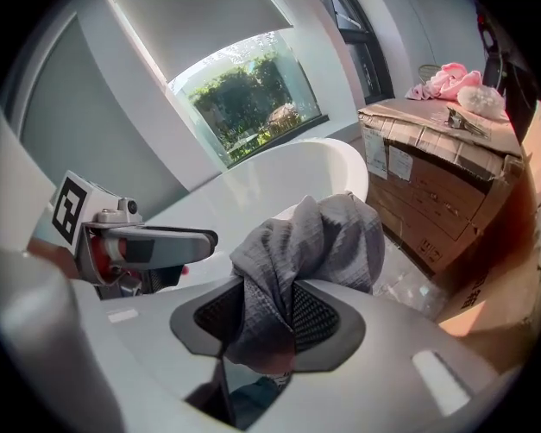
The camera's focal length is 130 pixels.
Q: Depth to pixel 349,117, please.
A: 59.8cm
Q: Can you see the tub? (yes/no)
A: Yes
